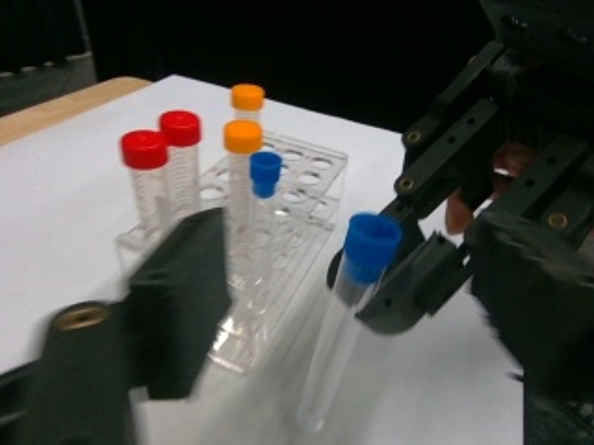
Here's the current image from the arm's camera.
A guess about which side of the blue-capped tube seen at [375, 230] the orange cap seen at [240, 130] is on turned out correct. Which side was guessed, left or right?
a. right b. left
b
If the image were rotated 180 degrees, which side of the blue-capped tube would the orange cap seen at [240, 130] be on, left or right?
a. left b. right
b
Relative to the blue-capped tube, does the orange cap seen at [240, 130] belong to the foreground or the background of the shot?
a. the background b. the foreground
a
